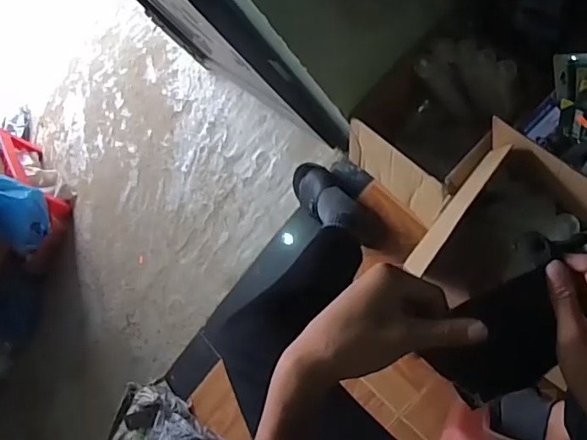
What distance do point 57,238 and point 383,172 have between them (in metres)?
1.151

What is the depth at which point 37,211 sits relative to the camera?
52.90 inches

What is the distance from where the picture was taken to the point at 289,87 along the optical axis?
3.272 feet

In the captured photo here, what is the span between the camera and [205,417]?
1.187 metres

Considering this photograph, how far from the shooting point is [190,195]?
4.738 ft

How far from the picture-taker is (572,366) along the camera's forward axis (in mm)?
353

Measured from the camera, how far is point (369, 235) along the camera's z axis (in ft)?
3.522

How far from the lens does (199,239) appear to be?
1379mm

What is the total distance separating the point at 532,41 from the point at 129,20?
151.7 cm

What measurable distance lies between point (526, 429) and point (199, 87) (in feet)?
4.235

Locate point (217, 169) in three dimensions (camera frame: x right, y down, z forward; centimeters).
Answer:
(-21.3, -13.7, 142.8)

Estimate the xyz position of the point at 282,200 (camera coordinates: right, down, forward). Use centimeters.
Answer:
(-2.7, -4.7, 129.3)

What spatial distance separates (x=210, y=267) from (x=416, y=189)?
62.7cm

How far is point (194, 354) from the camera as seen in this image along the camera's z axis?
124.8cm

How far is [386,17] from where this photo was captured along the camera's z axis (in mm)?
841

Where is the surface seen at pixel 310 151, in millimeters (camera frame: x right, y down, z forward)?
(40, -170, 1300)
